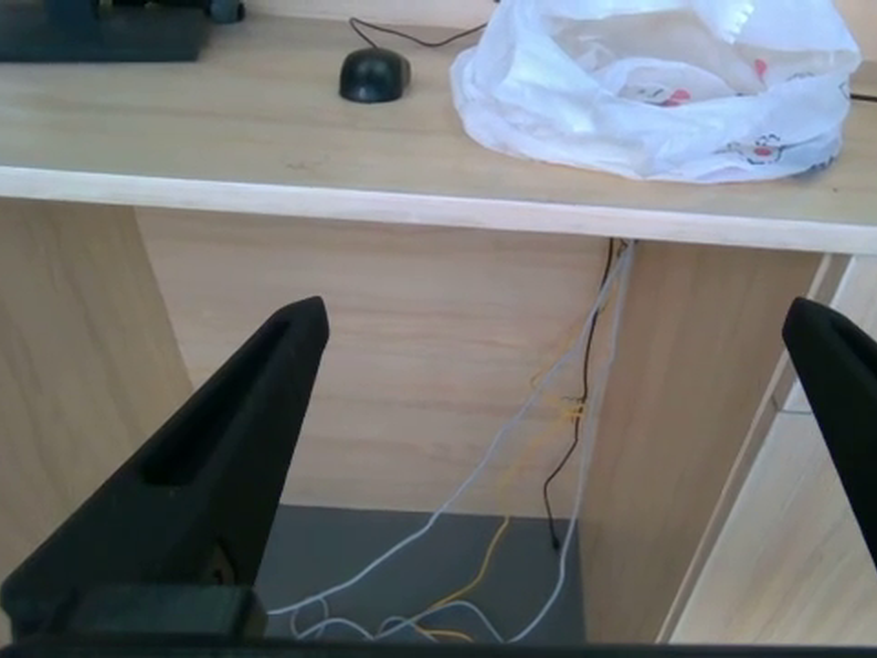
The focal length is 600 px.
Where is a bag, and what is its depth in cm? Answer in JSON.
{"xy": [746, 63], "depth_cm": 51.7}
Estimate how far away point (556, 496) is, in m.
1.18
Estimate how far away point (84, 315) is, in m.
0.77
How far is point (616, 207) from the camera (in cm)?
34.2
